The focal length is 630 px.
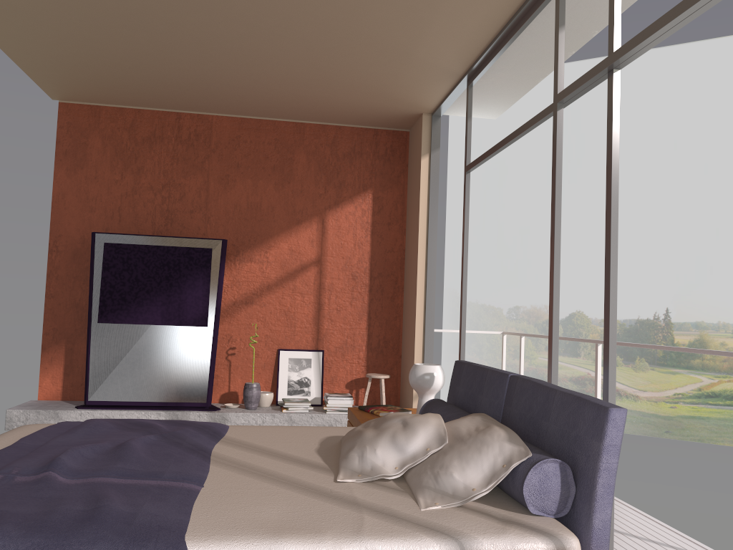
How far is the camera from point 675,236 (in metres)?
20.3

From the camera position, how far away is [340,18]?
4.23m

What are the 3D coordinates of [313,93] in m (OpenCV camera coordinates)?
(-0.48, -1.63, 5.70)

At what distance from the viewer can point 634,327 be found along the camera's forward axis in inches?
816

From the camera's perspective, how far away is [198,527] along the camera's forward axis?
72.1 inches

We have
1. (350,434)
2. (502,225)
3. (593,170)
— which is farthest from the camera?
(502,225)

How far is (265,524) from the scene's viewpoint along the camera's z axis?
6.14 feet

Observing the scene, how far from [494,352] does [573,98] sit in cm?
2040

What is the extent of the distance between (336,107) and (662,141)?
1792 centimetres

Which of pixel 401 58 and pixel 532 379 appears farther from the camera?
pixel 401 58

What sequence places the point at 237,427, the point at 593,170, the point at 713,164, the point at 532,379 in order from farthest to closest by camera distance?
1. the point at 593,170
2. the point at 713,164
3. the point at 237,427
4. the point at 532,379

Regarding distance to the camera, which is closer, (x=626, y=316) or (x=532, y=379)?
(x=532, y=379)

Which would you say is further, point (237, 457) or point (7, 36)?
point (7, 36)

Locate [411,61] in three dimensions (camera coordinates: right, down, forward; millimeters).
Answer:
(346, -1646, 4908)

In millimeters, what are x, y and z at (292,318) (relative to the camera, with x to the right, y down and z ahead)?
(-747, 437, 6403)

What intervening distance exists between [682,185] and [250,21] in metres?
19.4

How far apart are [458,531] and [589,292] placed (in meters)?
21.0

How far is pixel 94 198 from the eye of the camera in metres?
6.18

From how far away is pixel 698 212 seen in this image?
788 inches

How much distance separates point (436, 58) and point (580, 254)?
18291 mm

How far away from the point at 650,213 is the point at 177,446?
2079cm

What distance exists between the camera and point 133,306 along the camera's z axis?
5.76 metres

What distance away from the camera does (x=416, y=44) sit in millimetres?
4592
